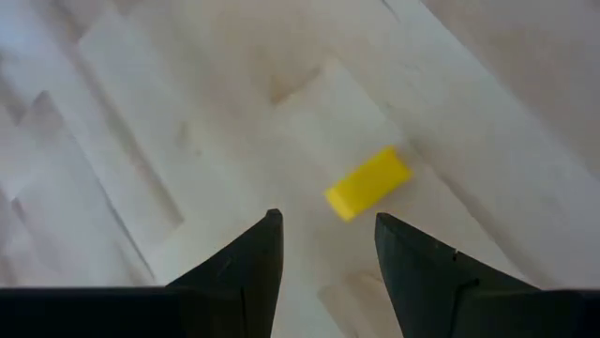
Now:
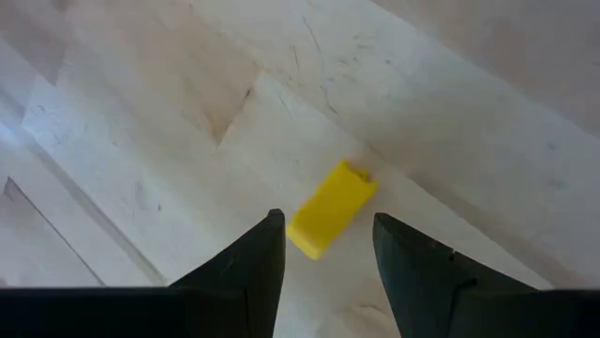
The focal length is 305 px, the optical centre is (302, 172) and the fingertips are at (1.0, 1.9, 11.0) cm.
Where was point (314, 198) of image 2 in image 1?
[355, 174]
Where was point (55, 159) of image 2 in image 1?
[103, 81]
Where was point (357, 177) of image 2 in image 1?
[397, 163]
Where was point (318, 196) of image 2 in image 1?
[358, 173]
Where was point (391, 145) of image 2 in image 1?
[428, 143]
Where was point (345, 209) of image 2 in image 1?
[381, 185]
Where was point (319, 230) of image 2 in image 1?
[355, 198]
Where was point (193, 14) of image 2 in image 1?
out of view
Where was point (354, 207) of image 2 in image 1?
[390, 185]
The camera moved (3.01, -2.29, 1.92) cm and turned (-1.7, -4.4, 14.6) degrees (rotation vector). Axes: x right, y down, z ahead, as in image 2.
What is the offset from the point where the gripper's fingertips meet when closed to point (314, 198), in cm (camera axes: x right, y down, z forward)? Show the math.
In image 1: (355, 174)
Lens distortion: small
Without the rotation = (355, 174) rotated by (1.7, 4.4, -14.6) degrees = (377, 148)
Shift in x = 377 - 314 = 63 px
Pixels from centre = 377 - 302 = 75 px
Depth = (focal length · move right - pixels from centre · move ahead) / shift = (305 · 3.01 - 75 · 1.92) / 63 = (918.05 - 144) / 63 = 774.05 / 63 = 12.3 cm
Right of the camera = (x - centre x) · depth / focal length = (314 - 302) · 12.3 / 305 = 0.5 cm
Down from the camera = (y - centre y) · depth / focal length = (198 - 172) · 12.3 / 305 = 1.0 cm
From the fingertips = (right, down, depth) - fingertips = (0.5, 1.0, 12.3) - (1.0, 1.9, 11.0) = (-0.5, -0.9, 1.3) cm
If I closed now, would that point be between the fingertips? no
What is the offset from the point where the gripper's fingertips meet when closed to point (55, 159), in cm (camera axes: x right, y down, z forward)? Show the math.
In image 1: (103, 81)
Lens distortion: small
Without the rotation = (103, 81) rotated by (1.7, 4.4, -14.6) degrees = (117, 124)
Shift in x = 117 - 55 = 62 px
Pixels from centre = 117 - 302 = -185 px
Depth = (focal length · move right - pixels from centre · move ahead) / shift = (305 · 3.01 - (-185) · 1.92) / 62 = (918.05 - (-355.2)) / 62 = 1273.25 / 62 = 20.5 cm
Right of the camera ≈ -16.9 cm
Down from the camera ≈ -0.9 cm
From the fingertips = (right, down, depth) - fingertips = (-16.9, -0.9, 20.5) - (1.0, 1.9, 11.0) = (-17.9, -2.8, 9.5) cm
If I closed now, would that point be between the fingertips? no
